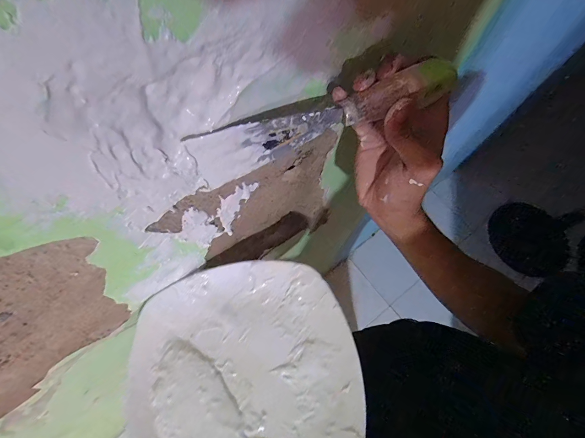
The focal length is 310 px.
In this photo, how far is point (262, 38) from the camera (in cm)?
17.1

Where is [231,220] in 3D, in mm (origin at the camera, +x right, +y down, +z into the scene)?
(-65, 1, 333)

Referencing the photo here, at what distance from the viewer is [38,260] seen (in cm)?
20.7

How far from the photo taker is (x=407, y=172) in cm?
25.0

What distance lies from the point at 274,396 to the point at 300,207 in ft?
0.82

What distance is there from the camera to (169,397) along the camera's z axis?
1.067ft

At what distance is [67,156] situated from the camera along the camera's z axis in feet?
0.50

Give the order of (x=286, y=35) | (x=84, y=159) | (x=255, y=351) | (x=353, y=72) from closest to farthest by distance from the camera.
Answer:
(x=84, y=159)
(x=286, y=35)
(x=353, y=72)
(x=255, y=351)

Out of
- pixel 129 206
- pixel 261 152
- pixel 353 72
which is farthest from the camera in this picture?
pixel 353 72

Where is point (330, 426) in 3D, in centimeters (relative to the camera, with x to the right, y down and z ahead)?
(3.8, 20.5, 31.1)

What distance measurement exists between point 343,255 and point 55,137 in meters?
1.34

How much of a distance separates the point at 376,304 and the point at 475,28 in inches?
47.88

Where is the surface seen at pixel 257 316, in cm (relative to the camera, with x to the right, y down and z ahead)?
(-4.0, 11.2, 36.2)

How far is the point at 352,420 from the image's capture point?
0.31 metres

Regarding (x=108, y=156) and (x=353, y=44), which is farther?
(x=353, y=44)

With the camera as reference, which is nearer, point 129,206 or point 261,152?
point 129,206

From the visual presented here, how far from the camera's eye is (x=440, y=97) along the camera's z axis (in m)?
0.24

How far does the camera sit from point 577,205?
639 millimetres

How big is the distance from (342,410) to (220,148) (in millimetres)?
277

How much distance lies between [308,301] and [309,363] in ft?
0.21

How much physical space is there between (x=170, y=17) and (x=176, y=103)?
5.4 cm

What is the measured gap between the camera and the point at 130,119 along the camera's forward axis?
16.5cm

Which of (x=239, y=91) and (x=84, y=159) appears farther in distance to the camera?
(x=239, y=91)
